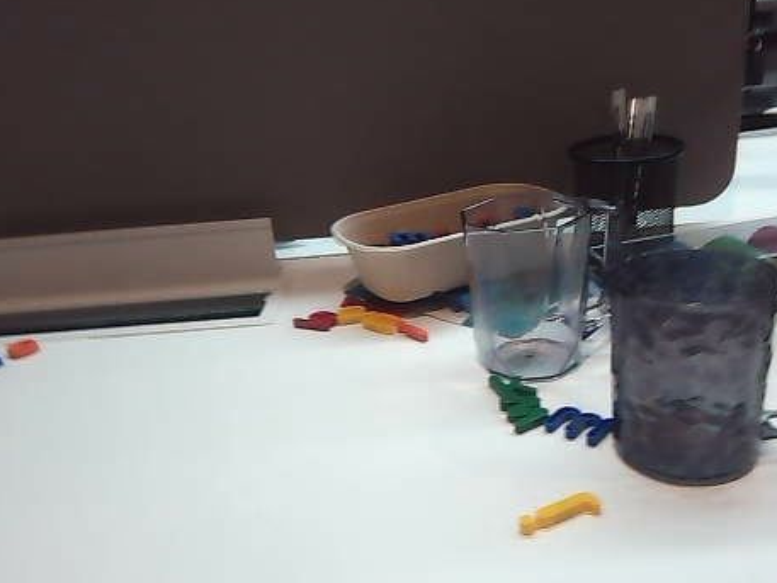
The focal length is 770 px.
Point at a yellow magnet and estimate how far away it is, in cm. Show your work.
Location: (560, 514)
Edges: (518, 524), (600, 500)
Apparent size = √((600 - 518)² + (524 - 500)²) = 85 px
Physical size ≈ 4.2 cm
Distance from the camera = focal length · physical size / apparent size = 770 · 4.2 / 85 = 38.0 cm
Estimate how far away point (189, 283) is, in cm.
70.4
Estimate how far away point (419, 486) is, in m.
0.399
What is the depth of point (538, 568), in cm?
33.8
